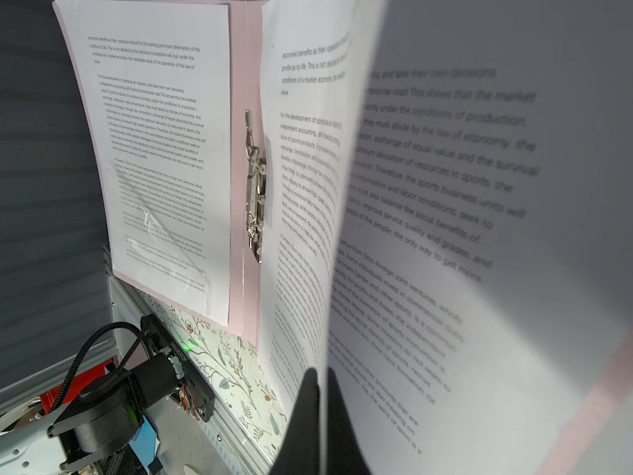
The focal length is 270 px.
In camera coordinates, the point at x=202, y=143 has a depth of 25.0 cm.
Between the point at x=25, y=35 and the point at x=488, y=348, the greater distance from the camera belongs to the point at x=25, y=35.
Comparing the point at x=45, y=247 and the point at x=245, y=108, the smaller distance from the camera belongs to the point at x=245, y=108.
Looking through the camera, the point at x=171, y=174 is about 28.4 cm away.
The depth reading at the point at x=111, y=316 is 68.3 cm.
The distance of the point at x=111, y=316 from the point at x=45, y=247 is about 24.1 cm.
